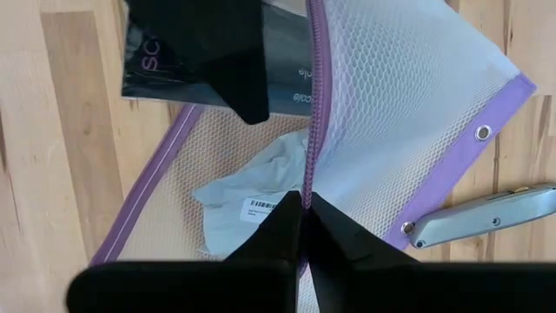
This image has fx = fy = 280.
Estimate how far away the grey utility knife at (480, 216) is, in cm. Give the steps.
Physical size ≈ 3.1 cm
Edge pixels: (476, 198), (484, 232)
Apparent size = √((484 − 476)² + (232 − 198)²) = 35 px
Distance from the camera = focal length × physical size ÷ apparent size = 280 × 3.1 ÷ 35 = 24.8 cm
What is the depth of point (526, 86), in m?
0.250
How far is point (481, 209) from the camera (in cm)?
25.0
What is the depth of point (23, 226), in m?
0.257
